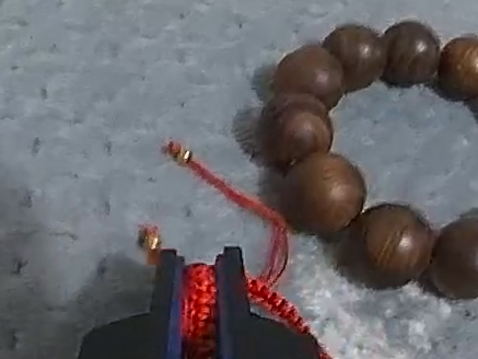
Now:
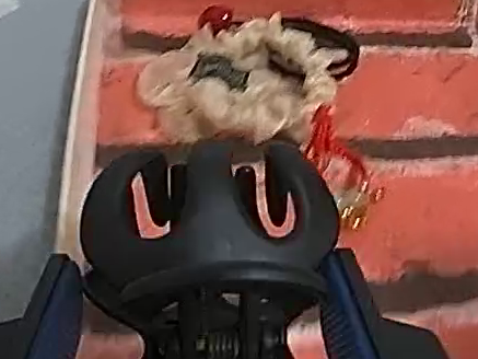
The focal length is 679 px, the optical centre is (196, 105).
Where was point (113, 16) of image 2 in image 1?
out of view
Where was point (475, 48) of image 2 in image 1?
out of view
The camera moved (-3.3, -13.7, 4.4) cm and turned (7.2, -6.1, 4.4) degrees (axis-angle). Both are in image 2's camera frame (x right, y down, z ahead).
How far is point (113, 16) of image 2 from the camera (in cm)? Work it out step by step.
Same point in image 1: out of view, so can't triangulate
Estimated depth ≈ 35.1 cm
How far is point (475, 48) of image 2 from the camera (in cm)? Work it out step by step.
Same point in image 1: out of view, so can't triangulate
Estimated depth ≈ 35.2 cm
